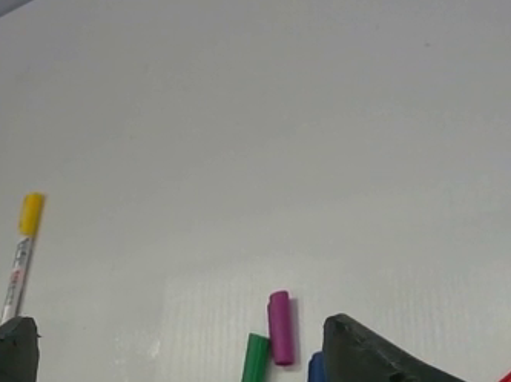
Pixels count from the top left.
Tool tip moves 20 cm along its heading. Still short of the magenta cap at column 281, row 313 afterwards?
a) Yes b) No
Answer:
b
how much do we shift the wrist sideways to center the fingers on the green cap at column 257, row 355
a) 4.2 cm left b) 4.2 cm right
Answer:
b
How much more must the gripper move forward for its fingers to be level with the green cap at column 257, row 355?
a) 4.3 cm b) 9.1 cm
Answer:
b
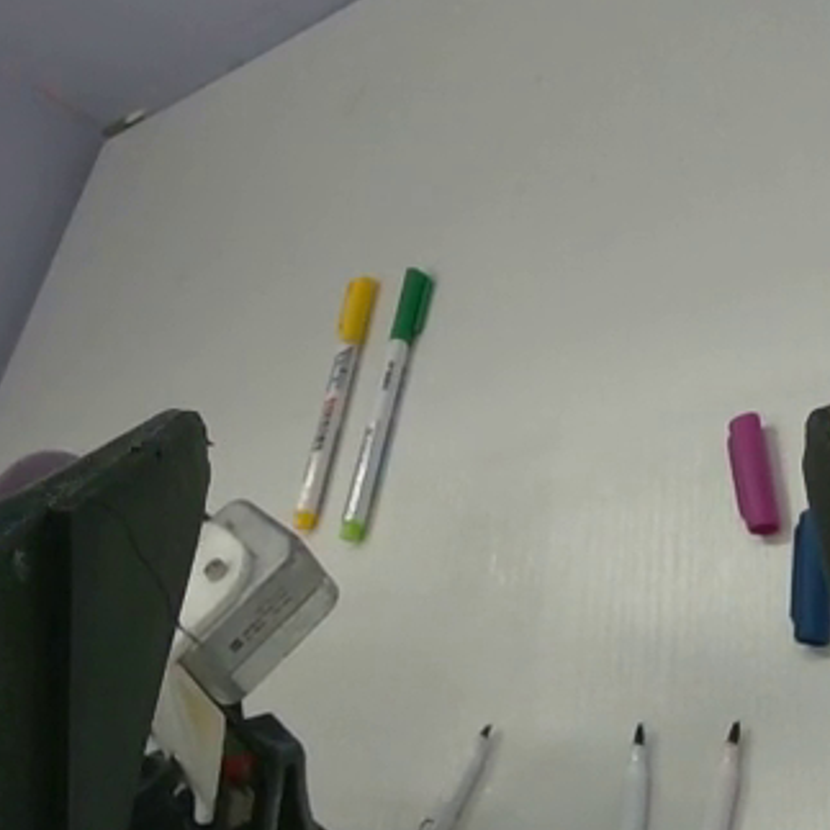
Tool tip moves 17 cm along its heading. Still short of the magenta cap at column 746, row 443 afterwards?
a) No b) Yes
Answer:
a
how much do we shift the wrist sideways to center the fingers on the pen at column 417, row 283
a) 4.6 cm right b) 4.6 cm left
Answer:
b
How much more must the gripper move forward for its fingers to be level with the pen at column 417, row 283?
a) 25.7 cm b) 15.5 cm c) 42.4 cm d) 70.1 cm
Answer:
a
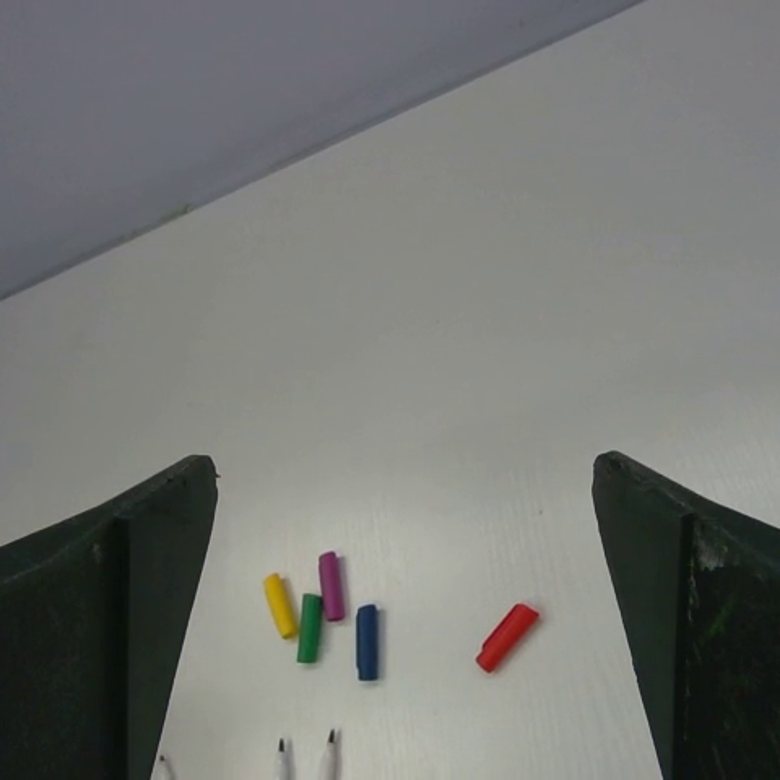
Tool tip moves 4.1 cm along its heading. Still short of the magenta cap at column 329, row 569 afterwards?
a) No b) Yes
Answer:
b
how much do we shift the wrist sideways to center the fingers on the yellow cap at column 278, row 602
a) 8.2 cm left b) 8.2 cm right
Answer:
a
How much more must the gripper move forward for its fingers to be level with the yellow cap at column 278, row 602?
a) 7.3 cm b) 3.6 cm c) 1.7 cm d) 15.0 cm
Answer:
a
